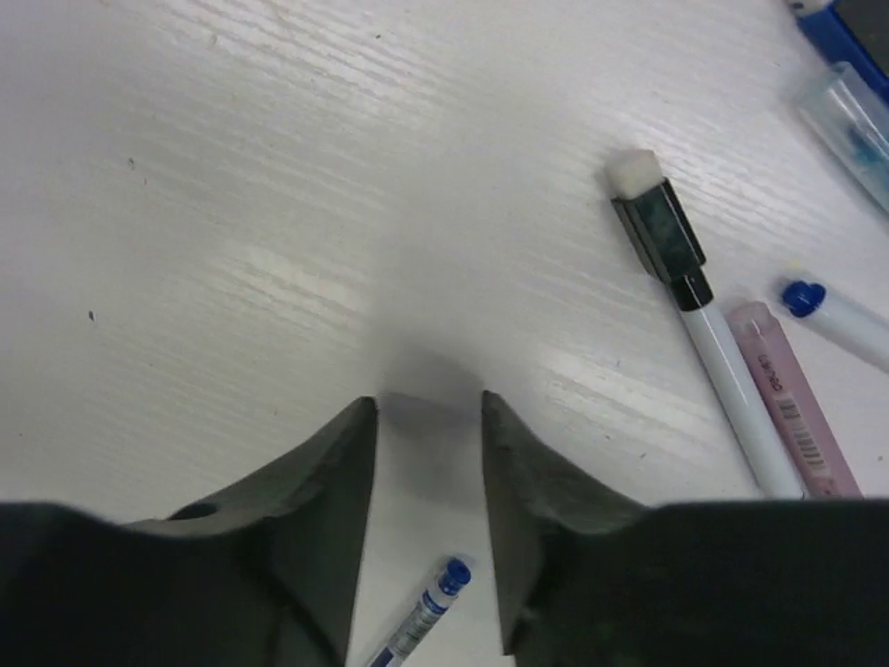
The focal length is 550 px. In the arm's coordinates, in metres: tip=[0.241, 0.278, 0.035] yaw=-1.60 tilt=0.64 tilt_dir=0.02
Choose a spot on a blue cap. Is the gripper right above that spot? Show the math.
Blue cap: at (803, 298)
Going straight down, the gripper lands at: (429, 401)
Gap right in the picture ≈ 0.097 m
Gap up in the picture ≈ 0.030 m
Picture right, in the arm's axes = (cos(yaw), sin(yaw)) = (cos(-1.60), sin(-1.60)) = (-0.029, -1.000)
Picture up, in the arm's axes = (-sin(yaw), cos(yaw)) = (1.000, -0.029)
Move = gap right × picture right + gap up × picture up = 0.097 × (-0.029, -1.000) + 0.030 × (1.000, -0.029) = (0.027, -0.098) m
Target = tip + move = (0.241, 0.278) + (0.027, -0.098) = (0.268, 0.180) m
Length of the move = √(0.027² + (-0.098)²) = 0.102 m
Lined up (within 0.02 m)? 0.102 ≥ 0.02, so no
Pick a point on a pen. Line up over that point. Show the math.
Pen: at (792, 403)
Going straight down, the gripper lands at: (429, 401)
Gap right in the picture ≈ 0.098 m
Gap up in the picture ≈ 0.002 m
Picture right, in the arm's axes = (cos(yaw), sin(yaw)) = (cos(-1.60), sin(-1.60)) = (-0.029, -1.000)
Picture up, in the arm's axes = (-sin(yaw), cos(yaw)) = (1.000, -0.029)
Move = gap right × picture right + gap up × picture up = 0.098 × (-0.029, -1.000) + 0.002 × (1.000, -0.029) = (-0.001, -0.098) m
Target = tip + move = (0.241, 0.278) + (-0.001, -0.098) = (0.240, 0.180) m
Length of the move = √((-0.001)² + (-0.098)²) = 0.098 m
Lined up already (within 0.02 m)? 0.098 ≥ 0.02, so no
